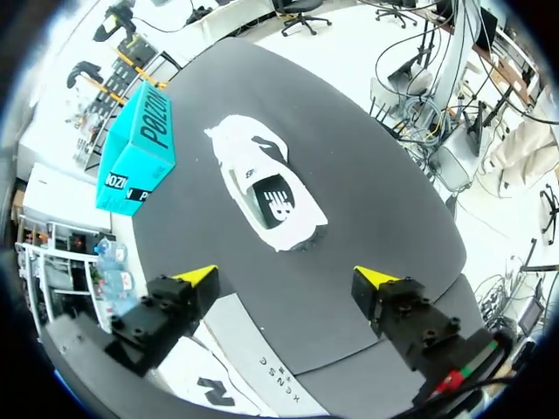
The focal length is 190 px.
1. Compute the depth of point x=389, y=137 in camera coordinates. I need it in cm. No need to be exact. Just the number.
27
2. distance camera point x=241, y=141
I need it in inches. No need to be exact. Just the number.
10
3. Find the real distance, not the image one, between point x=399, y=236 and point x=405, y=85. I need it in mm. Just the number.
973
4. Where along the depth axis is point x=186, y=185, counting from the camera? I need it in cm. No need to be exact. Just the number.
40
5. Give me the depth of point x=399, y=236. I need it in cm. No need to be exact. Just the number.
24
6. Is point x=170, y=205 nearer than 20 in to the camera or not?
Yes.
